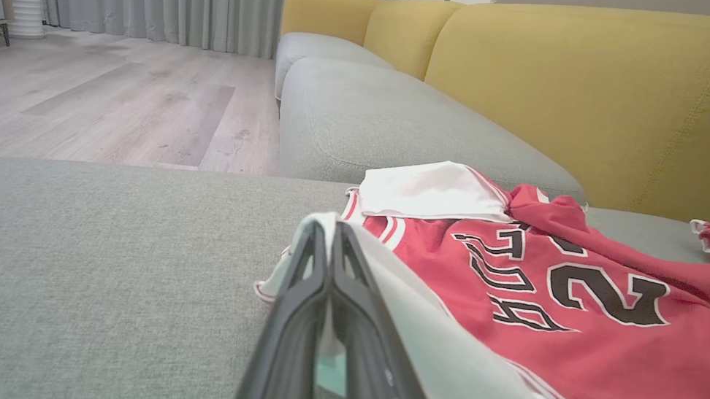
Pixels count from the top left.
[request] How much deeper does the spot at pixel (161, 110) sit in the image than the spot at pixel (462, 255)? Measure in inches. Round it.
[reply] 51 inches.
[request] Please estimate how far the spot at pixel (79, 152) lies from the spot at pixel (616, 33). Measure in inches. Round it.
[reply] 58 inches.
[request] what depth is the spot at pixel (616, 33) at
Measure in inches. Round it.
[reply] 30 inches.
